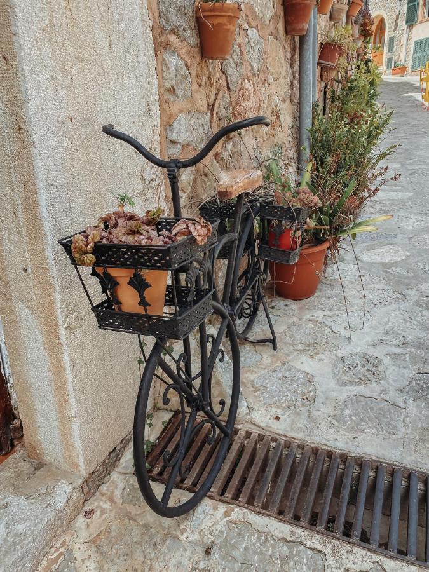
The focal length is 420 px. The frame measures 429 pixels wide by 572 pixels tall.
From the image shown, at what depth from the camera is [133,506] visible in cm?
146

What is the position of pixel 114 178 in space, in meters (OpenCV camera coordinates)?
(-0.34, -0.37, 1.45)

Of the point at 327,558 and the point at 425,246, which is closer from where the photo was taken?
the point at 327,558

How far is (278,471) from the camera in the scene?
1.65 metres

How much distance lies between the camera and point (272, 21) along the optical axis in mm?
3053

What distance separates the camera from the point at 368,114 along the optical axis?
16.3ft

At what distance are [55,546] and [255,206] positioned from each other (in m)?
1.62

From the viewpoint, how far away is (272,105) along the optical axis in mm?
3211

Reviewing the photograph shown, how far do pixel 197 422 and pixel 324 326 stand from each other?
1.04 m

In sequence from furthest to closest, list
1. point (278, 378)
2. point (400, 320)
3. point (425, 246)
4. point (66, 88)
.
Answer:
point (425, 246) > point (400, 320) > point (278, 378) > point (66, 88)

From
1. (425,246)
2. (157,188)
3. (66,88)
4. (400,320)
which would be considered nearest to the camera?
(66,88)

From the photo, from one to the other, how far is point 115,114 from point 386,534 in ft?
5.53

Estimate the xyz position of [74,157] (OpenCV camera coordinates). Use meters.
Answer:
(-0.41, -0.38, 1.25)

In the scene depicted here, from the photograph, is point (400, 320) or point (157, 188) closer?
point (157, 188)

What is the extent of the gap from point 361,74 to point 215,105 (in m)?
3.74

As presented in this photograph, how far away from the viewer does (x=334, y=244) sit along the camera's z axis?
2.89m

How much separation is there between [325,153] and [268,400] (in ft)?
9.06

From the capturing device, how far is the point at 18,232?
1207 millimetres

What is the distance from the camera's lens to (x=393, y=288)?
9.46 feet

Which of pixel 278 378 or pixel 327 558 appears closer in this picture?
pixel 327 558

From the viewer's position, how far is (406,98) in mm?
12969

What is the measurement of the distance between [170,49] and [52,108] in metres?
0.85

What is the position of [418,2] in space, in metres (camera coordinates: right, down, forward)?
(10.06, -13.99, 20.95)
